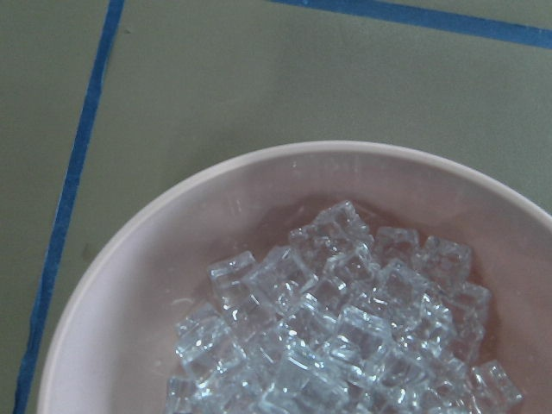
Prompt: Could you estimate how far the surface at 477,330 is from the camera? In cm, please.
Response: 17.3

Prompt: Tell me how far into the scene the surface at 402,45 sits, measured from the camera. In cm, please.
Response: 22.1

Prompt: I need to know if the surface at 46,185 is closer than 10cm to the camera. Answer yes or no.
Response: no

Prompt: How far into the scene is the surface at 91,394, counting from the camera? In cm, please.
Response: 16.0

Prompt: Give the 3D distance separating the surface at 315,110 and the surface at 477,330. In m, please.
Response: 0.137

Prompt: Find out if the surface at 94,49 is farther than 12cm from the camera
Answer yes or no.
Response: yes

